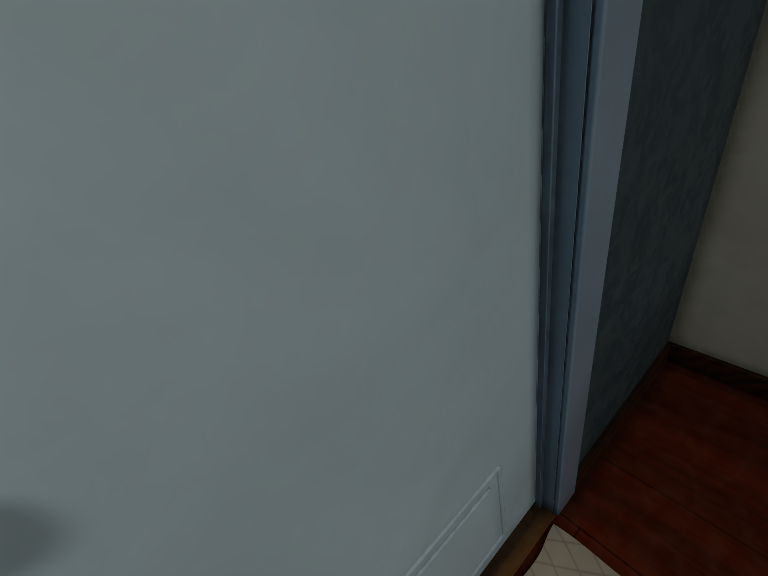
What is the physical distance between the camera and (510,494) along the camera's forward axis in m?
0.781

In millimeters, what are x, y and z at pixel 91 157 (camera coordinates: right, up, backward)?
(-143, 64, -187)

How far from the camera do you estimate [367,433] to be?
40.4cm

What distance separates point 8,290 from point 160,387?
0.096m

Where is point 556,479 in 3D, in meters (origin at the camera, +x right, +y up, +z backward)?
(0.366, -0.406, -0.814)

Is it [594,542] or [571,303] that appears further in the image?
[594,542]

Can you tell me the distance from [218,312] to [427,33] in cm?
25.4

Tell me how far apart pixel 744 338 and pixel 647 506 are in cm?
49.9

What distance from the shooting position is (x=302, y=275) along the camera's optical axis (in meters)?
0.287

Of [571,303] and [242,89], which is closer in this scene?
[242,89]

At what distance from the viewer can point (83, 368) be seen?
21.5 centimetres

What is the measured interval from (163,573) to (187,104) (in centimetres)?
33.7

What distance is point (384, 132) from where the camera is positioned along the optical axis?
293 millimetres

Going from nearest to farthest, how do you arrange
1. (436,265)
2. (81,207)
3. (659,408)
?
(81,207), (436,265), (659,408)

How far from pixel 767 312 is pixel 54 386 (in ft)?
4.254

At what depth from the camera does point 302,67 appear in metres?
0.238

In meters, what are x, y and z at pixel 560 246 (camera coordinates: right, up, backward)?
(0.230, 0.054, -0.500)

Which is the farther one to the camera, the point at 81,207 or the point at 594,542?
the point at 594,542

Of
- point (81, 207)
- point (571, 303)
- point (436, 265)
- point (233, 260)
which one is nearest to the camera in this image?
point (81, 207)

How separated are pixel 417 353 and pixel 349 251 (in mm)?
159

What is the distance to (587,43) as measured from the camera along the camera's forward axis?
361mm

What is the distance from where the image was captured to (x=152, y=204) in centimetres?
21.0

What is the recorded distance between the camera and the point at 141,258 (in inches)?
8.47
